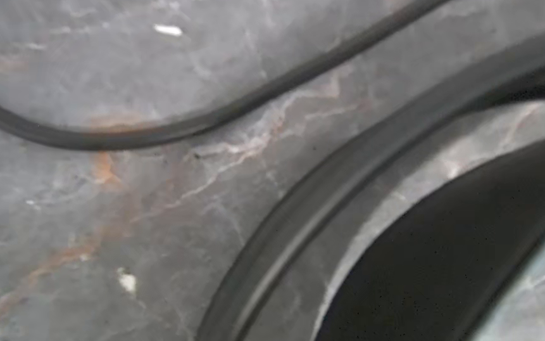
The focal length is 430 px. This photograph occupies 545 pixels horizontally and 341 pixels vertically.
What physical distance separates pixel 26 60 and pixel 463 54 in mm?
100

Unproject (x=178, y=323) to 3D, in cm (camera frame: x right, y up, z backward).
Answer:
(-2.2, -3.4, -9.4)

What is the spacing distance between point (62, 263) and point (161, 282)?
0.89 inches

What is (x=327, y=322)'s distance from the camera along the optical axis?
98 mm

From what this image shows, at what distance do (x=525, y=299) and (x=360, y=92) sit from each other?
0.067 metres

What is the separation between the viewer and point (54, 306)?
88 mm

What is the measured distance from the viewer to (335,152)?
4.01 inches

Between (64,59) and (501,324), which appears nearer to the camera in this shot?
(64,59)

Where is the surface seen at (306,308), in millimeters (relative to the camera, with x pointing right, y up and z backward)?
(8, -32, -101)

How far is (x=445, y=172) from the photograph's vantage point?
11.0cm

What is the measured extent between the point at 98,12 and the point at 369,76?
62mm

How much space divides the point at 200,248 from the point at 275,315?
24mm

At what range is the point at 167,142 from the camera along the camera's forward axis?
3.68 inches

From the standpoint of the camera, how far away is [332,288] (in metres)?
0.103

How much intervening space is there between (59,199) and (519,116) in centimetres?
11.2

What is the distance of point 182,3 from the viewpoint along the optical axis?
98 mm

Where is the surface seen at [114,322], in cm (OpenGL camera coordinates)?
(-3.7, -3.3, -9.1)

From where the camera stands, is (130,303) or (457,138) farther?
(457,138)

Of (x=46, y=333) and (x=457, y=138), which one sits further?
(x=457, y=138)

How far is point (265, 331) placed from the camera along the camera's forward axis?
0.322 ft

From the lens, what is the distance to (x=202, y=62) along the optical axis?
0.098 metres
